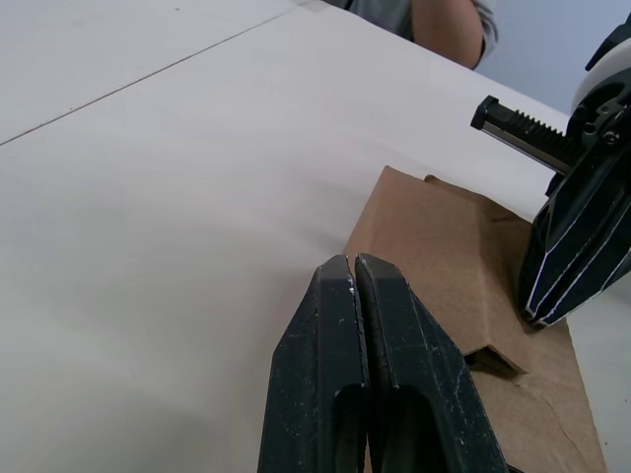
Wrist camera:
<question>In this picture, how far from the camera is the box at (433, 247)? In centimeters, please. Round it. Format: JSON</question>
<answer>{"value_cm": 12}</answer>
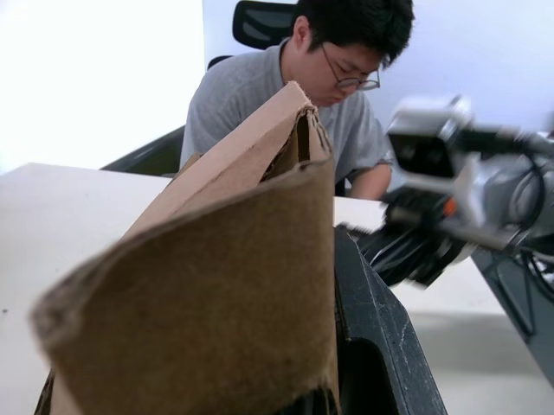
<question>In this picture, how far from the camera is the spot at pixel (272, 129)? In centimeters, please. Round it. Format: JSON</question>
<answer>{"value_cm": 7}</answer>
